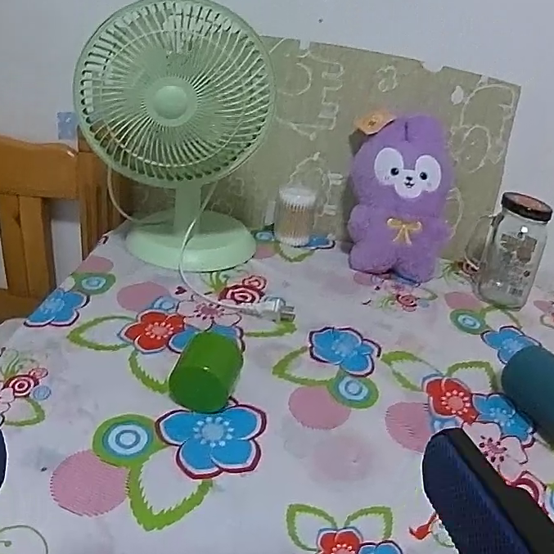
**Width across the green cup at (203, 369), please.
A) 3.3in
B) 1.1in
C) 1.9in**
C)

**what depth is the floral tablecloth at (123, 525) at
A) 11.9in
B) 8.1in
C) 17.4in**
A)

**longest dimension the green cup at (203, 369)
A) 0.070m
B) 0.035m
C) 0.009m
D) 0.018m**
A)

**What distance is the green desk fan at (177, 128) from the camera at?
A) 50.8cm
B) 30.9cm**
A)

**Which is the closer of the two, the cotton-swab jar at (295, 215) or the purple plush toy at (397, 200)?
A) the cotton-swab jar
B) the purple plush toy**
B)

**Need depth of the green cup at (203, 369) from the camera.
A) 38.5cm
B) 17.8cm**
A)

